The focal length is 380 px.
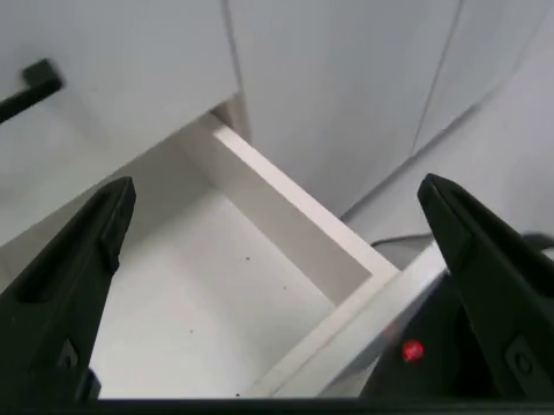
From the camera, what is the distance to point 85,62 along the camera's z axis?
261mm

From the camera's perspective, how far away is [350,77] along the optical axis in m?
0.487

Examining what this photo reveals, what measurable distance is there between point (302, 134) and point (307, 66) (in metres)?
0.095

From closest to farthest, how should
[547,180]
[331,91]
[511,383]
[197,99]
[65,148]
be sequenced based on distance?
[511,383] → [65,148] → [197,99] → [331,91] → [547,180]

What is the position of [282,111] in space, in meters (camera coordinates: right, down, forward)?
(0.005, -0.109, 0.434)

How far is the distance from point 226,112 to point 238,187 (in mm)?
99

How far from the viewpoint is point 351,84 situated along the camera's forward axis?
497mm

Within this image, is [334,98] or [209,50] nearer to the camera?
[209,50]

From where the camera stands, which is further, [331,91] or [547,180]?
[547,180]

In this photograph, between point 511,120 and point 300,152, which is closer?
point 300,152

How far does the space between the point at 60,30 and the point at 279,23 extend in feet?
0.636

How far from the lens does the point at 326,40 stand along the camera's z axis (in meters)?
0.413

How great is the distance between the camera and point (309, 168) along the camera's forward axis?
1.841 ft

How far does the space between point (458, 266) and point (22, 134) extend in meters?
0.286

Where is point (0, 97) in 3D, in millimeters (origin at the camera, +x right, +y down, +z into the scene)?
(-182, -73, 238)

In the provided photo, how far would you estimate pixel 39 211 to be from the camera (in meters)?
0.304

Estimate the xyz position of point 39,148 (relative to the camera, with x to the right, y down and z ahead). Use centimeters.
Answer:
(-17.9, -4.5, 27.4)

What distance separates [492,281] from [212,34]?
0.292 metres

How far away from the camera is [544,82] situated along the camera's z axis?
1.157 metres

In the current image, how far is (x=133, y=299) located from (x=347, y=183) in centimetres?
41.9

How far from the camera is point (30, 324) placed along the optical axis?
71 mm

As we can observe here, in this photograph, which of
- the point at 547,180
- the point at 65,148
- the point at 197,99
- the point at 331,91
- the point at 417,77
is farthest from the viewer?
the point at 547,180

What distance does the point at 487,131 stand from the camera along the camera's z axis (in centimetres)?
106.4
